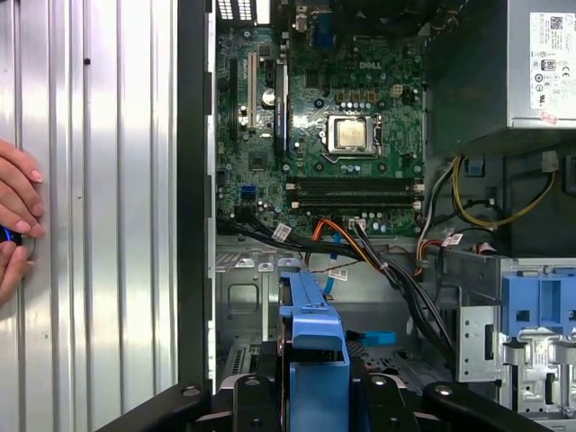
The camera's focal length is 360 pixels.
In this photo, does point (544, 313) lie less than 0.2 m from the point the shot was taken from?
No
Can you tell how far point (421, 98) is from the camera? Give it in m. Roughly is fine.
~0.43 m
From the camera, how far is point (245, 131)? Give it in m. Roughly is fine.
~0.42 m
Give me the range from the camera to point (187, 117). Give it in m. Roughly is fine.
~0.26 m
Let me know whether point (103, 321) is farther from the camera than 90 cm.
No
